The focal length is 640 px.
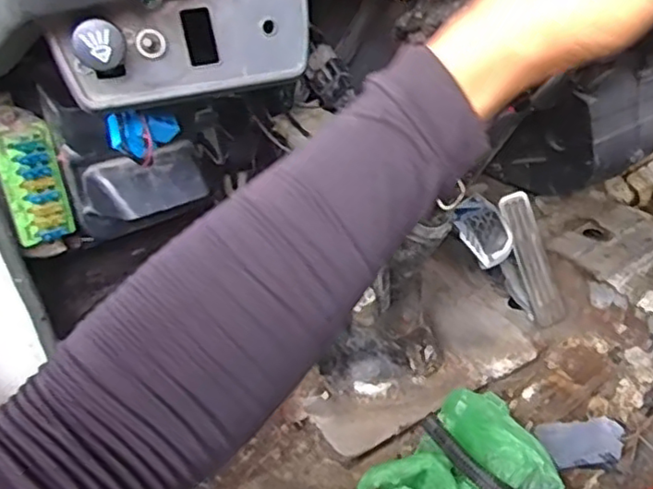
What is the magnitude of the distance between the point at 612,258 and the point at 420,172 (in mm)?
703

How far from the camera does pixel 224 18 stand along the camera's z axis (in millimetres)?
368

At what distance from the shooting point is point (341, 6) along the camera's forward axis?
0.517 metres

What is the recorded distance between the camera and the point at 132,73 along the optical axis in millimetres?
362

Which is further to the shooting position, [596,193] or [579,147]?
[596,193]

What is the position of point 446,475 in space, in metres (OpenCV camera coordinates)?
(0.106, 0.204, 0.552)

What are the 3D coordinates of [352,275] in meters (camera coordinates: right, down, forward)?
(0.012, 0.013, 0.276)

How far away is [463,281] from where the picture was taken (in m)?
0.898

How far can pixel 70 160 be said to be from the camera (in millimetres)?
472

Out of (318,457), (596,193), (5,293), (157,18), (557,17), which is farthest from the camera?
(596,193)

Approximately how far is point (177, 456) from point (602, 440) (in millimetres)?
507

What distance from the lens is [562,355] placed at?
778 mm

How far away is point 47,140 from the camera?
480 millimetres

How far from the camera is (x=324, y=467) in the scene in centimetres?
68.7

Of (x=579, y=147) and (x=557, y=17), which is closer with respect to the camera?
(x=557, y=17)

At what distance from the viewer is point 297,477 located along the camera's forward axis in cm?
68.4

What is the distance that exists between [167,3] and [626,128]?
26.12 inches

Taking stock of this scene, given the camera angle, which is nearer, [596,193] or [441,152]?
[441,152]

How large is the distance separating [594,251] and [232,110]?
0.582 meters

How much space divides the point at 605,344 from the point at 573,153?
26.2cm

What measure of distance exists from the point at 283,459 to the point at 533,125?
0.544m

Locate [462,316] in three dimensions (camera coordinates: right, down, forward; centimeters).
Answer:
(18.1, 9.5, 83.1)

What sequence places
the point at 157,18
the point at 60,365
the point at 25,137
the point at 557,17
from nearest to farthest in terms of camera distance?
the point at 557,17 → the point at 60,365 → the point at 157,18 → the point at 25,137
